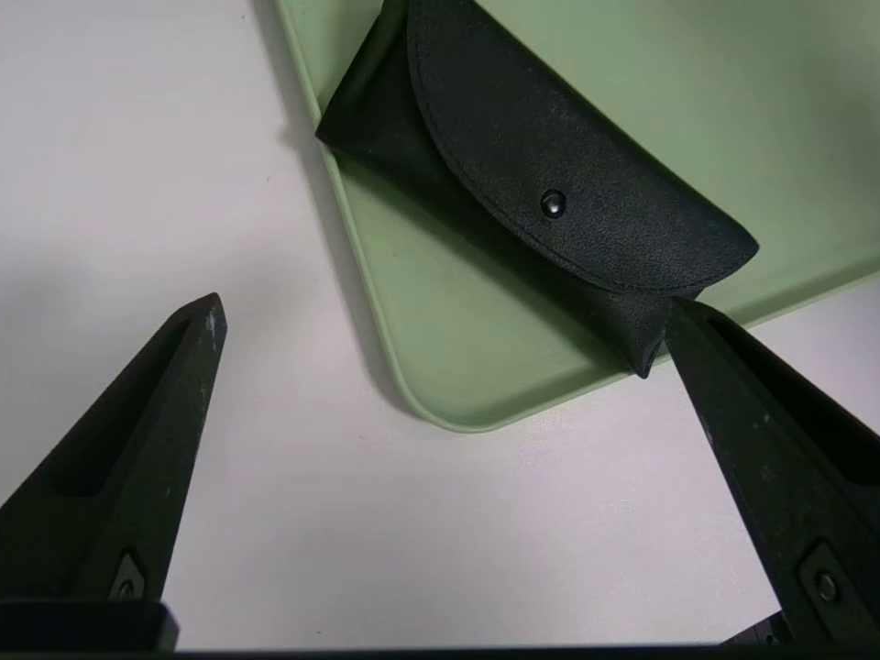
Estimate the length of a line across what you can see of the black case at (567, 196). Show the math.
Actual span ≈ 15.7 cm
Endpoints: (361, 44), (698, 293)
Apparent span = √((698 − 361)² + (293 − 44)²) = 419 px
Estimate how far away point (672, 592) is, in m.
0.269
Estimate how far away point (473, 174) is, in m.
0.202
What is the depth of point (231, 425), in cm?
22.1
